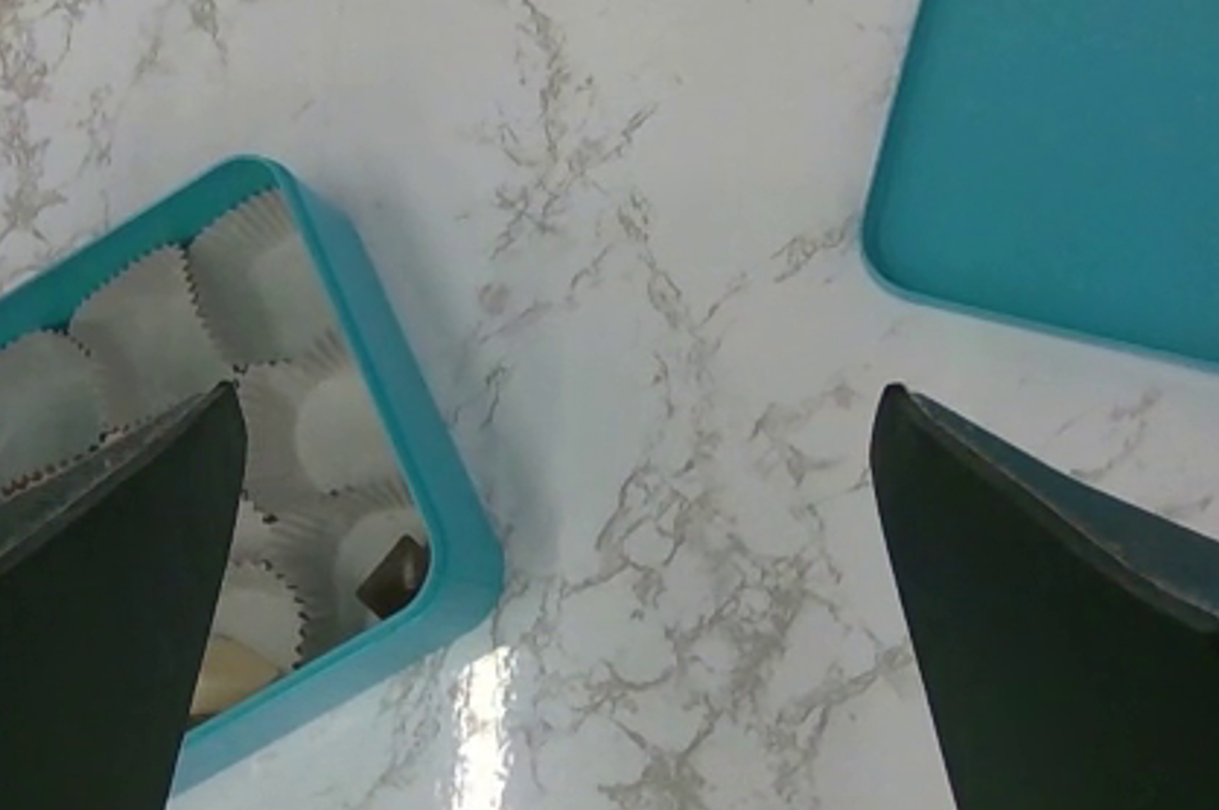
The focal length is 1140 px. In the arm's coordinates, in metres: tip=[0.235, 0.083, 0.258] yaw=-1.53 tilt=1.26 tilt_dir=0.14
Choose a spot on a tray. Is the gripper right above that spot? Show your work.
Tray: pixel (1197, 129)
Where the gripper would land: (775, 594)
Gap right in the image ≈ 0.153 m
Gap up in the image ≈ 0.148 m
Image right, in the arm's axes = (cos(yaw), sin(yaw)) = (cos(-1.53), sin(-1.53)) = (0.041, -0.999)
Image up, in the arm's axes = (-sin(yaw), cos(yaw)) = (0.999, 0.041)
Move = gap right × image right + gap up × image up = 0.153 × (0.041, -0.999) + 0.148 × (0.999, 0.041) = (0.154, -0.147) m
New position = tip + move = (0.235, 0.083) + (0.154, -0.147) = (0.389, -0.064) m
Length of the move = √(0.154² + (-0.147)²) = 0.213 m
Lined up (within 0.02 m)? 0.213 ≥ 0.02, so no
